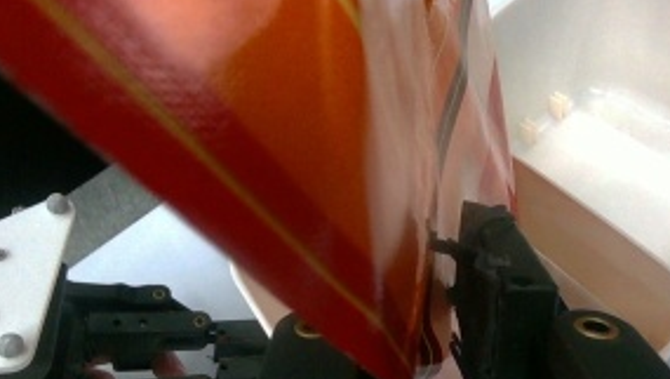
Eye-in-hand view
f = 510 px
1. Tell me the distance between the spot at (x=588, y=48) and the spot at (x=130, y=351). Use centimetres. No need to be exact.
28 centimetres.
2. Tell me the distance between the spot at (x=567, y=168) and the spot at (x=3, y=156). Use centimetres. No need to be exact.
100 centimetres.
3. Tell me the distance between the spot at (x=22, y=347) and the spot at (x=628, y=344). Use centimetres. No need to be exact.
16 centimetres.
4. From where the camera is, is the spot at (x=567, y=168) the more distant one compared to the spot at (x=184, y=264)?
No.
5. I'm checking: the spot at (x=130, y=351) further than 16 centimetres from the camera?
Yes.
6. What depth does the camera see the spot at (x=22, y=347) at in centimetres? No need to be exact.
15 centimetres.
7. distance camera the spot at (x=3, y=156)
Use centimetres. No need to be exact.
97 centimetres.
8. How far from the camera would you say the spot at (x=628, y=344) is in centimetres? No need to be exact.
6 centimetres.
